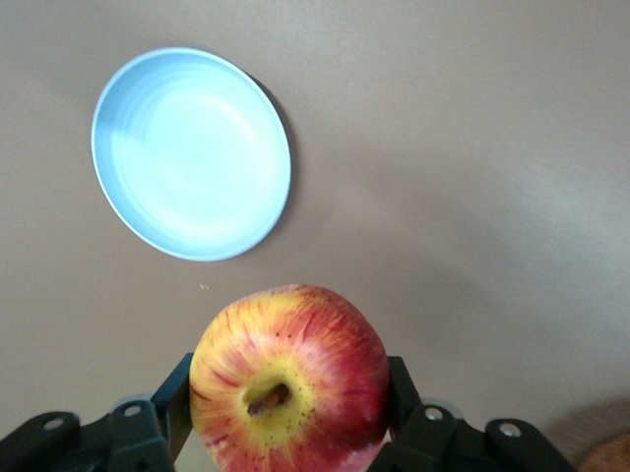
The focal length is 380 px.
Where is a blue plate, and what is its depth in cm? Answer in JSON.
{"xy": [191, 152], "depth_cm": 37.9}
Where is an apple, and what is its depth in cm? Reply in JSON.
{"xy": [290, 380], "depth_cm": 11.5}
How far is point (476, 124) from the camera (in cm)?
33.9
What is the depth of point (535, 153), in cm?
34.0
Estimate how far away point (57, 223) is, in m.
0.438
